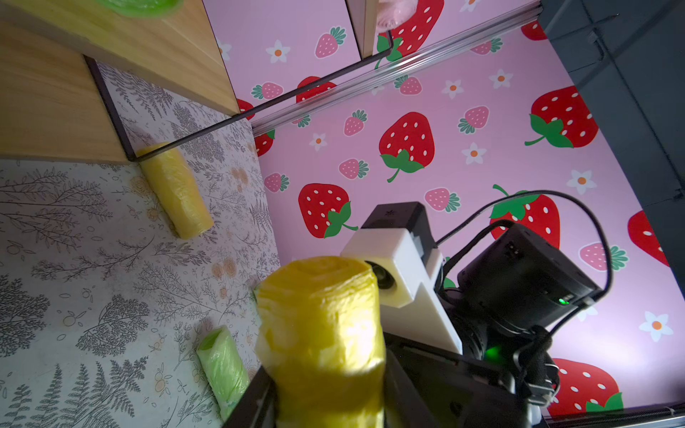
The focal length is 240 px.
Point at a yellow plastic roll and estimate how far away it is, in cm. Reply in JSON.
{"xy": [319, 350], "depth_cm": 6.7}
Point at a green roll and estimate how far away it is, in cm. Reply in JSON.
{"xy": [217, 351], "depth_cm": 32.8}
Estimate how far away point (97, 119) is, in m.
0.299
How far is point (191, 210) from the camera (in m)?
0.360
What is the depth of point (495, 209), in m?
0.655
